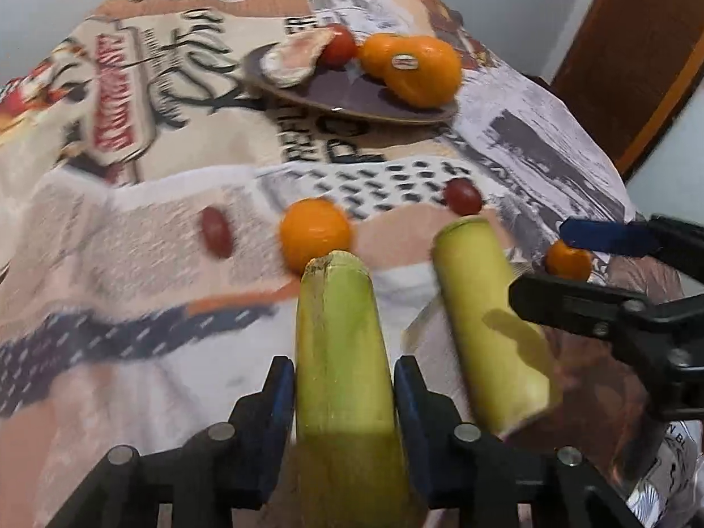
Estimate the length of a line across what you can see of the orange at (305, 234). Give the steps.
True size ≈ 3.3 cm
Endpoints: (281, 247), (344, 214)
Apparent size = √((344 − 281)² + (247 − 214)²) = 71 px
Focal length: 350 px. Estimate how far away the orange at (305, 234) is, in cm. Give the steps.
Depth = focal length × true size ÷ apparent size = 350 × 3.3 ÷ 71 = 16.3 cm
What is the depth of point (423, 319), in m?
0.162
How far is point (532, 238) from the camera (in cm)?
22.1
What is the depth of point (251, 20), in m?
0.357
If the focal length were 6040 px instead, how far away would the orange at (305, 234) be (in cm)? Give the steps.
Depth = focal length × true size ÷ apparent size = 6040 × 3.3 ÷ 71 = 280.7 cm
